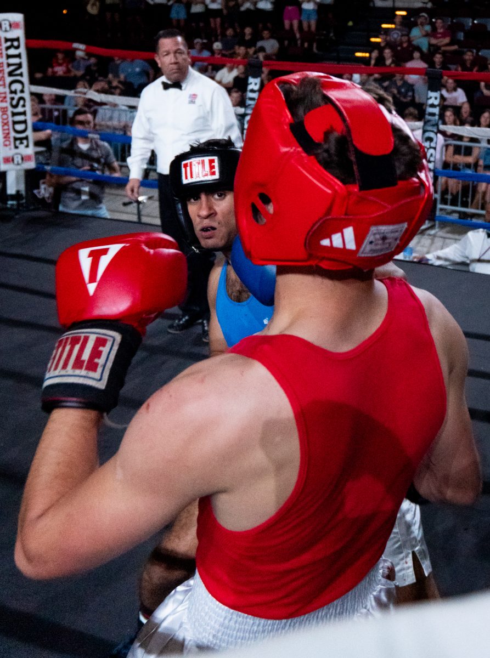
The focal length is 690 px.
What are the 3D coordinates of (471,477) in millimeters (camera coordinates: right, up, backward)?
(323, -212, -977)

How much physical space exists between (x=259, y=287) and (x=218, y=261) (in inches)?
21.7

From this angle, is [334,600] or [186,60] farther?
[186,60]

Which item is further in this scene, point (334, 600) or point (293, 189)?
point (334, 600)

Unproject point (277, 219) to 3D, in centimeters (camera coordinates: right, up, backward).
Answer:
(4, 12, -75)

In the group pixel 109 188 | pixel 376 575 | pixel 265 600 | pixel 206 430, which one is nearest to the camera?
pixel 206 430

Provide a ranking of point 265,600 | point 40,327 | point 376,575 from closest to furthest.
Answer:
point 265,600, point 376,575, point 40,327

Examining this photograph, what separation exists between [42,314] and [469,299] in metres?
2.12

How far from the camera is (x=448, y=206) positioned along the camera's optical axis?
4.73 m

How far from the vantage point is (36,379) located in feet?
8.98

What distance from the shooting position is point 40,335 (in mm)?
3123

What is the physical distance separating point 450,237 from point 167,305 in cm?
455

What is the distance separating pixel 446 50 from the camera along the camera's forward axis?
813 centimetres

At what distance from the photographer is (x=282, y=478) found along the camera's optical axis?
28.2 inches

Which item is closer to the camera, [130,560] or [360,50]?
[130,560]

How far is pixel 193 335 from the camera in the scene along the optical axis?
3.20 m

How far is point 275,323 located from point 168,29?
10.1 feet

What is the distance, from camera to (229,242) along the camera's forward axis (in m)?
1.89

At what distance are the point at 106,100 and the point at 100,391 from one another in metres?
4.51

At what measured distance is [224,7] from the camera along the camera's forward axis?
9297 mm

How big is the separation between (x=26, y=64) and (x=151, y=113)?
1240mm

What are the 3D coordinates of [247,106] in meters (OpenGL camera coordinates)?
(0.02, 1.44, -4.43)

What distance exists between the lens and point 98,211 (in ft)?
15.8
